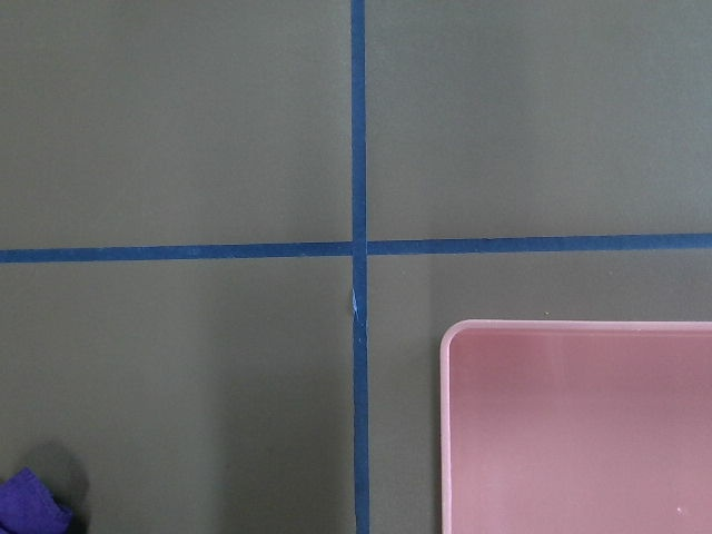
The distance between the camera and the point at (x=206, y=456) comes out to 36.2cm.
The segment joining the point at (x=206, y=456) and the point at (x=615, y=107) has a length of 37.6cm.
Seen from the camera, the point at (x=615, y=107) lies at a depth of 35.7cm.
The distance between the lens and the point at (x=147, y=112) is 38.5cm.
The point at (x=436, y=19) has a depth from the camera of 37.2cm.
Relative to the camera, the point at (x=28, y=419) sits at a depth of 37.5cm.
